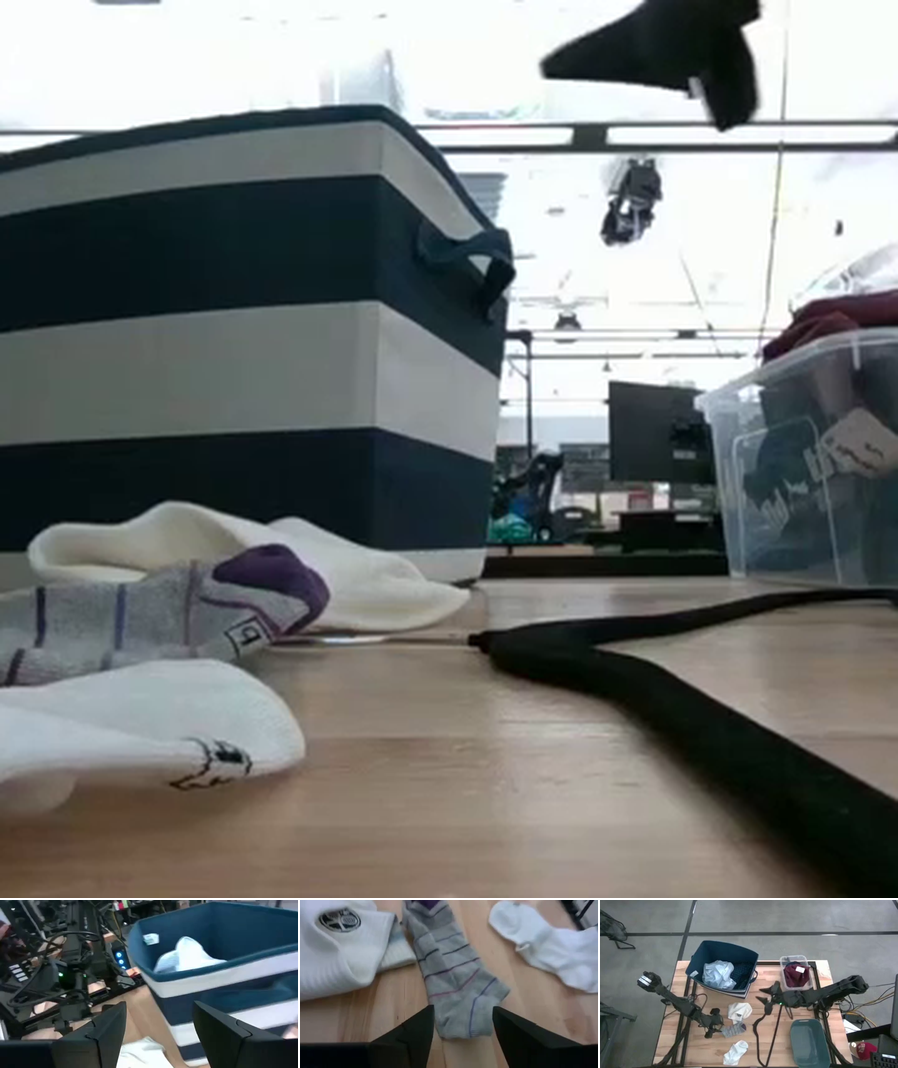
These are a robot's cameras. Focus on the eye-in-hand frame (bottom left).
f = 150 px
By what amount is the point at (222,921) deeper than the point at (248,942)? No need to be exact. Reply in plain English.
=> The point at (222,921) is farther by 77 millimetres.
Which object, the small white tag @ (151,938) or the point at (119,1006), has more distance to the camera? Reply in plain English.
=> Probably the small white tag @ (151,938).
Find the depth of the point at (209,1042). No need to be exact. Reply in plain English.
=> It's roughly 82 millimetres from the lens.
Is it the point at (200,1014) or the point at (134,1043) that's farther from the camera? Reply in plain English.
=> Probably the point at (134,1043).
Need depth of the point at (171,1039) from the camera. No need to be exact. Reply in plain English.
=> It's roughly 401 millimetres from the lens.
How far is it from the small white tag @ (151,938) over to the point at (222,921)? No need to be exact. Reply in plain English.
=> They're about 222 millimetres apart.
